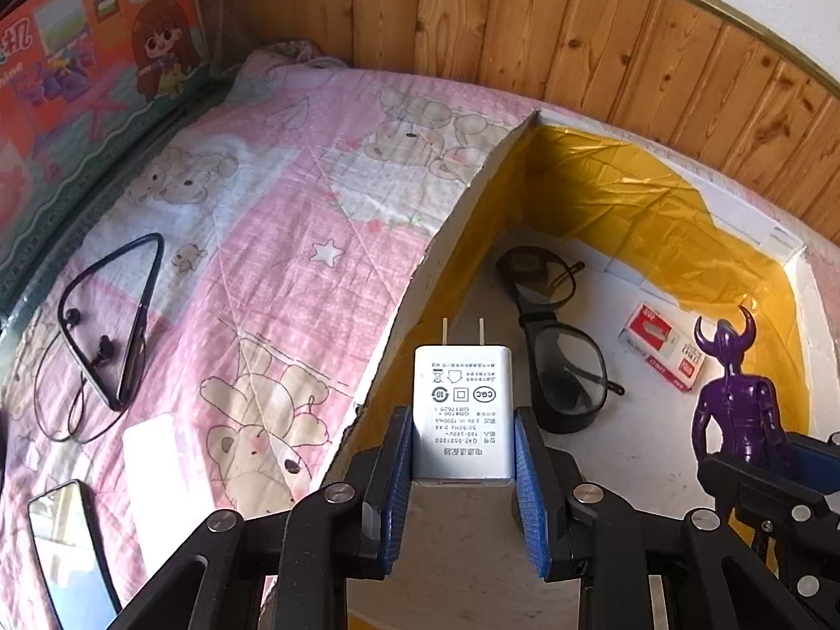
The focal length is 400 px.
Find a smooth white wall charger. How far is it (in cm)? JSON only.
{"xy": [463, 407], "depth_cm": 11.4}
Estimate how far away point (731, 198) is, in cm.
21.3
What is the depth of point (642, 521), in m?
0.072
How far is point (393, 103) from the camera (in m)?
0.409
